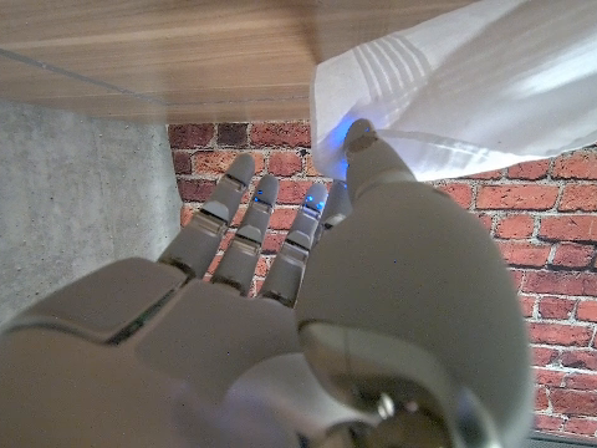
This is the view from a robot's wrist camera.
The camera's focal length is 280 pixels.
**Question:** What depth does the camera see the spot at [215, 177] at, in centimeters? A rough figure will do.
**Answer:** About 76 centimeters.

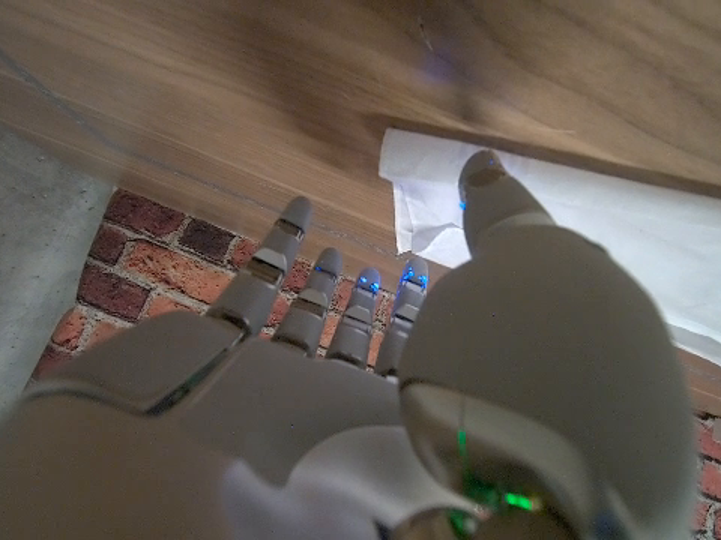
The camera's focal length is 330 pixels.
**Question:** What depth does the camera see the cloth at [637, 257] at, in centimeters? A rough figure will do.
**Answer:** About 15 centimeters.

